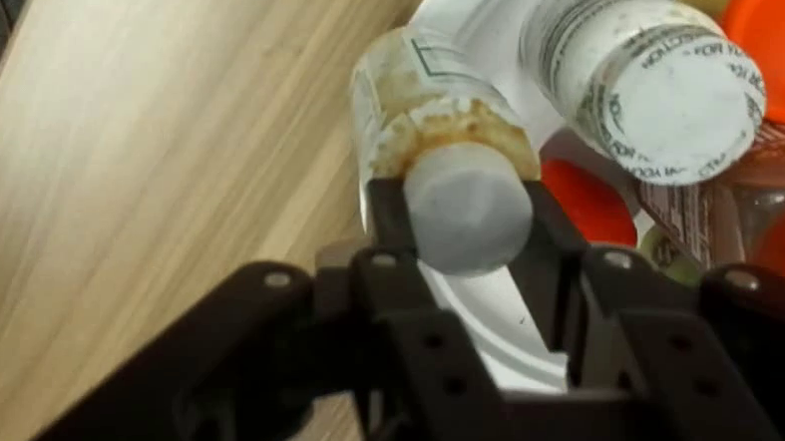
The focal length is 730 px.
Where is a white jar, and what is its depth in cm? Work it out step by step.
Pixel: (667, 94)
Opposite edges: (582, 137), (702, 14)
Size in pixels = √((702 − 582)² + (137 − 14)²) = 172 px
Real size ≈ 4.4 cm
Depth = focal length × real size ÷ size in pixels = 730 × 4.4 ÷ 172 = 18.7 cm
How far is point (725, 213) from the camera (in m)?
0.20
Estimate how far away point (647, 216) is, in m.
0.28
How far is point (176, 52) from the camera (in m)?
0.27
